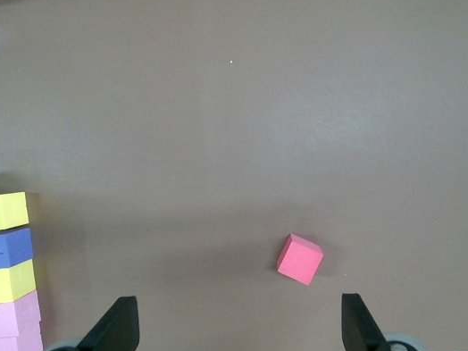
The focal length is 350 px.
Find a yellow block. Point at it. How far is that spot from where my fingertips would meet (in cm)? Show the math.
Where the fingertips would meet: pixel (240, 301), depth ≈ 16.4 cm
Yellow block: pixel (5, 285), depth ≈ 60.6 cm
Ahead = object depth − fingertip depth = 60.6 − 16.4 = 44.2 cm
Right of the fingertips ≈ -44.5 cm
Down from the fingertips ≈ 13.5 cm
Distance = √(ahead² + right² + down²) = √(44.2² + (-44.5)² + 13.5²) = 64.2 cm
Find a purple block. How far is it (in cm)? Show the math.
Pixel: (7, 249)
Edges: (1, 233), (6, 267)
Apparent size = √((6 − 1)² + (267 − 233)²) = 34 px
True size ≈ 6.0 cm
Distance = focal length × true size ÷ apparent size = 350 × 6.0 ÷ 34 = 61.8 cm
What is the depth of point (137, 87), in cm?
64.2
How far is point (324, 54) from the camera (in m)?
0.623
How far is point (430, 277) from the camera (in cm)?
63.6
